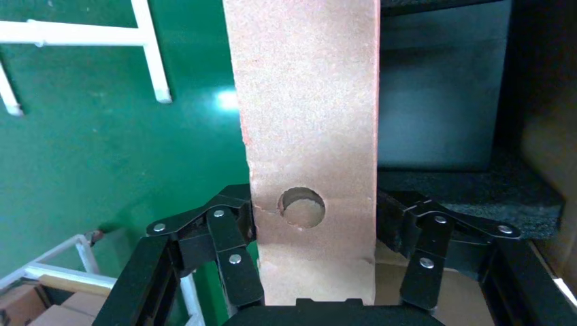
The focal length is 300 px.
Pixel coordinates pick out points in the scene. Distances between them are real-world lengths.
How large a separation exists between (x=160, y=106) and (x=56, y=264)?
4.213 ft

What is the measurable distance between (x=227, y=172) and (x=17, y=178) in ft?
5.30

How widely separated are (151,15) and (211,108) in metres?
0.43

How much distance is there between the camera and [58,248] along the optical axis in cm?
171.5

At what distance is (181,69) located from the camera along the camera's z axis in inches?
49.59

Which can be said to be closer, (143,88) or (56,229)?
(143,88)

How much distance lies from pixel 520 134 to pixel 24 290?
1849 mm

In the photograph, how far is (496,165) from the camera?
1.308 ft

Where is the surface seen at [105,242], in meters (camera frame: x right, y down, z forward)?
(-1.235, 0.508, 1.971)

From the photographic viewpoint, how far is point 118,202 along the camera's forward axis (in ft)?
5.76

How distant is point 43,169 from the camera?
1.83 m

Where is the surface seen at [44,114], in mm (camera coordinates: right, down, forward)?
(-1350, -289, 1618)

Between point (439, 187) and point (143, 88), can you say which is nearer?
point (439, 187)

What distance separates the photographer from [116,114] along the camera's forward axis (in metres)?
1.47

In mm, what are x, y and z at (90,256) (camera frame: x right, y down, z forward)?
(-1214, 551, 1796)

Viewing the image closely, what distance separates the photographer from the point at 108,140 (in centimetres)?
155.8

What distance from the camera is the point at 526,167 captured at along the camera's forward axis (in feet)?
1.24

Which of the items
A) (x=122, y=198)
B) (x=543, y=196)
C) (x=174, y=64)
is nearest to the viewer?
(x=543, y=196)

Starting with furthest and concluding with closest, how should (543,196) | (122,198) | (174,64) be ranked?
1. (122,198)
2. (174,64)
3. (543,196)

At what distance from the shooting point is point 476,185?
0.37 metres

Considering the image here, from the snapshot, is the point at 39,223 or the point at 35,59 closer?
the point at 35,59

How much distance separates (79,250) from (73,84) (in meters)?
0.97

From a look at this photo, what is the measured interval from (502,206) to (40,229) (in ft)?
8.97
